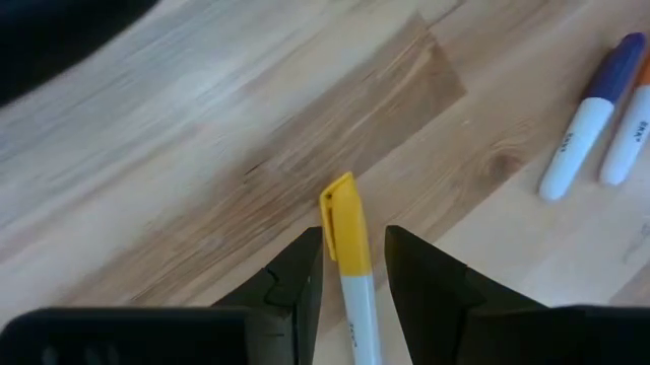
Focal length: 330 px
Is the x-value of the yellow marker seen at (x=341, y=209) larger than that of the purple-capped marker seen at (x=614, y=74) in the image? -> No
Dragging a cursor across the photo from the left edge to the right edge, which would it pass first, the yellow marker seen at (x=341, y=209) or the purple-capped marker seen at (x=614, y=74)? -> The yellow marker
